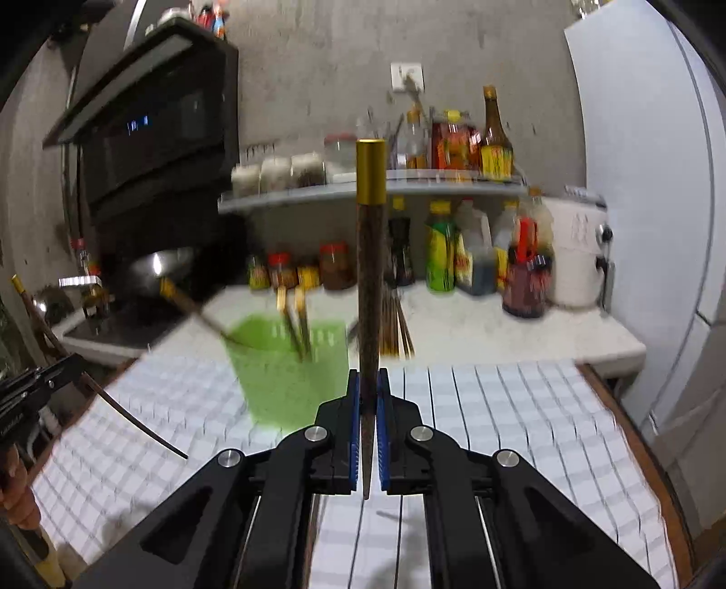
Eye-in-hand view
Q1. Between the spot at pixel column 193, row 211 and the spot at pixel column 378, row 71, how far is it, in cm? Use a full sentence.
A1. The estimated distance from the spot at pixel column 193, row 211 to the spot at pixel column 378, row 71 is 72 centimetres.

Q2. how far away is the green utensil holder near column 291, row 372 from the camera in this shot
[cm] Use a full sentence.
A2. The distance from the camera to the green utensil holder near column 291, row 372 is 28 centimetres.

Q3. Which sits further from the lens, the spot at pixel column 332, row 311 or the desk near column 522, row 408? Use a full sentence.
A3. Out of the desk near column 522, row 408 and the spot at pixel column 332, row 311, the one further from the camera is the spot at pixel column 332, row 311.

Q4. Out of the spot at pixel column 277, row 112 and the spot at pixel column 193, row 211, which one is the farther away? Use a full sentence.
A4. As for the spot at pixel column 277, row 112 and the spot at pixel column 193, row 211, the farther away is the spot at pixel column 193, row 211.

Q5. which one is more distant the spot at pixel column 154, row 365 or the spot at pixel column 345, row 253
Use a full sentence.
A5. From the camera's viewpoint, the farther of the spot at pixel column 154, row 365 and the spot at pixel column 345, row 253 is the spot at pixel column 345, row 253.

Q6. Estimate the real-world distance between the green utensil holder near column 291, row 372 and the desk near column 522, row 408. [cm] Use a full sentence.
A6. The desk near column 522, row 408 lies at a distance from the green utensil holder near column 291, row 372 of about 31 centimetres.

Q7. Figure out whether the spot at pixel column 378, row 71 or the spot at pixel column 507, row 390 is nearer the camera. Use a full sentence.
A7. Measured from the camera, the closer of the spot at pixel column 507, row 390 and the spot at pixel column 378, row 71 is the spot at pixel column 507, row 390.

